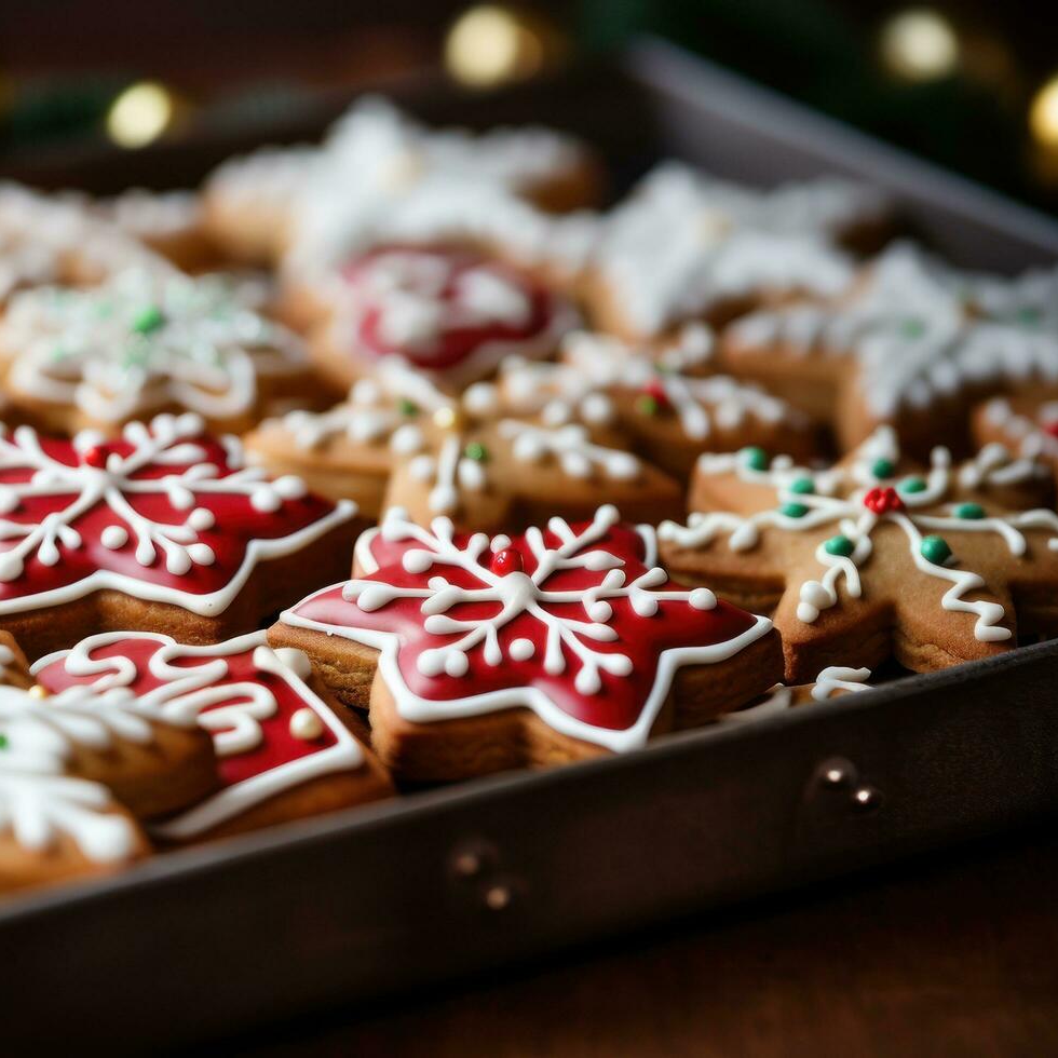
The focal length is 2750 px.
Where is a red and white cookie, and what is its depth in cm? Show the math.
Pixel: (524, 647)
Opposite edges: (270, 639), (781, 650)
Size in the image = sqrt((781 - 270)^2 + (650 - 639)^2) = 511 px
True size ≈ 7.5 cm
Depth = focal length * true size / size in the image = 2750 * 7.5 / 511 = 40.4 cm
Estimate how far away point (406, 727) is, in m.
0.39
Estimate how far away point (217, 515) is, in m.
0.44
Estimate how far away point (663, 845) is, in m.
0.37
